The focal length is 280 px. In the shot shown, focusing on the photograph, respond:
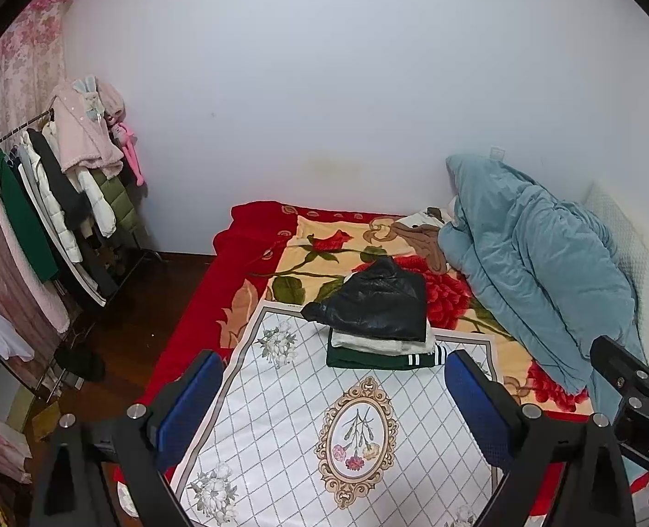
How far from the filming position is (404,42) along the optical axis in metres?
0.641

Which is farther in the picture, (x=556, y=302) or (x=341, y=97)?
(x=341, y=97)

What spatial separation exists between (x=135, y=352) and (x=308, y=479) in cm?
97.5

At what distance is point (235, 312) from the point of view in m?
0.704

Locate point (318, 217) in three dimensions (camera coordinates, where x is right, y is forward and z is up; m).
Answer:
(-0.021, 1.059, 0.174)

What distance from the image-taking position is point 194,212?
4.090ft

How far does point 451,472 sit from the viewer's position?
0.377 meters

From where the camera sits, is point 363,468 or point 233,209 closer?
point 363,468

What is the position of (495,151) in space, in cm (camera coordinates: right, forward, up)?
(59.2, 79.9, 39.2)

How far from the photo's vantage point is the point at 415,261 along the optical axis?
84.6cm

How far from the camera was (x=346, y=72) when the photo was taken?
0.751 meters

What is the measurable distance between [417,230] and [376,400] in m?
0.621

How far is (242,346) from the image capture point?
627mm

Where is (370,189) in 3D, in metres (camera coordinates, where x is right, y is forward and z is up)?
(0.170, 1.016, 0.276)

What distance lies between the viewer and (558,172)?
2.484 ft

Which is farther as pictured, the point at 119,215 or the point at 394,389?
the point at 119,215

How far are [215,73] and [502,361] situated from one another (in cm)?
126.0

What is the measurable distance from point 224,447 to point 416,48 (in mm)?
1136

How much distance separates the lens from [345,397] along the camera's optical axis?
1.716ft

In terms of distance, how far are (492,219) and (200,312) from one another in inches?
33.46

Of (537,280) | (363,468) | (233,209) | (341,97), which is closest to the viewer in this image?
(363,468)

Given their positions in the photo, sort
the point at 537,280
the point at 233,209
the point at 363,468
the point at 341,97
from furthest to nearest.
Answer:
the point at 233,209, the point at 341,97, the point at 537,280, the point at 363,468

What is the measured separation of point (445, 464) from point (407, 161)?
2.954ft
